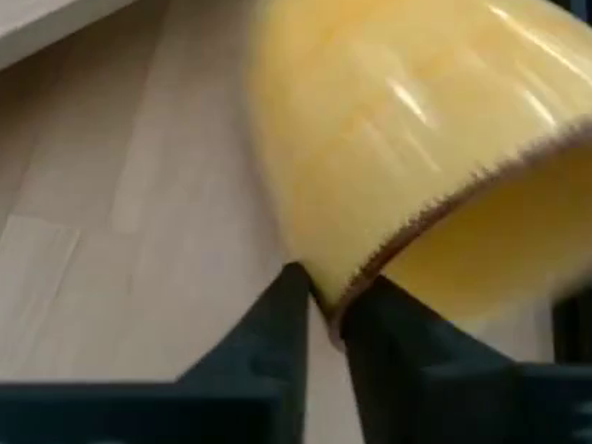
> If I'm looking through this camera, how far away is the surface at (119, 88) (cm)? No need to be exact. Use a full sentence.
The estimated depth of the surface at (119, 88) from the camera is 18 centimeters.
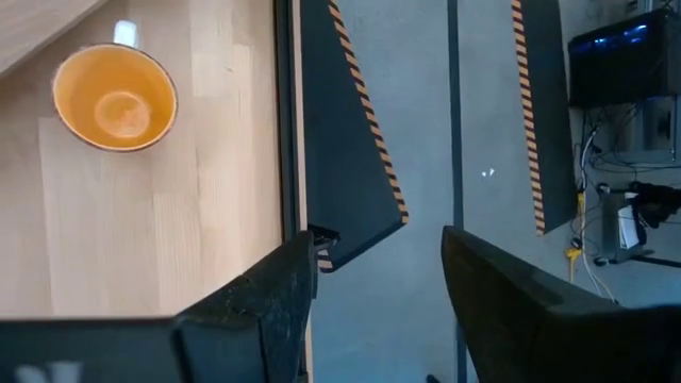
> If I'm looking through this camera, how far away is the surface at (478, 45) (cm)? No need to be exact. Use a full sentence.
The estimated depth of the surface at (478, 45) from the camera is 172 centimeters.
